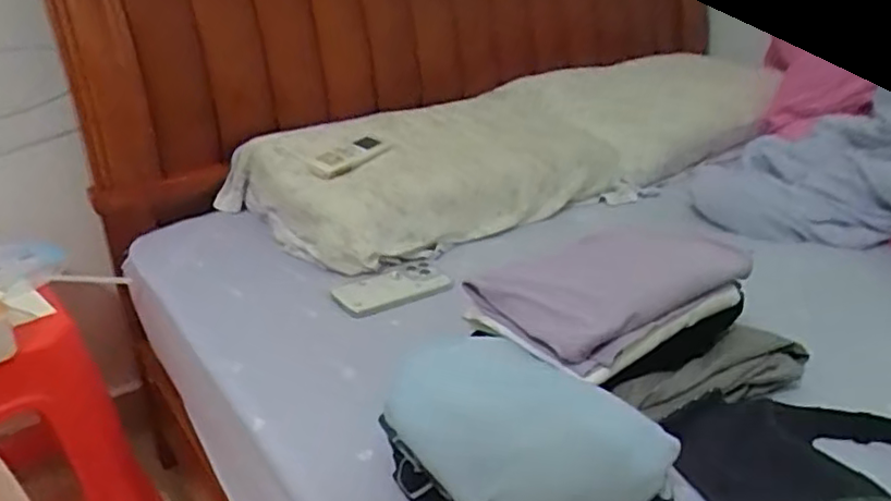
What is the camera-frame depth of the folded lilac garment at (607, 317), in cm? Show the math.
Opposite edges: (502, 335), (746, 253)
Actual span across the line of sight ≈ 24.1 cm
Apparent span = √((746 − 502)² + (335 − 253)²) = 257 px
Focal length ≈ 680 px
Depth = focal length × actual span / apparent span = 680 × 24.1 / 257 = 63.8 cm
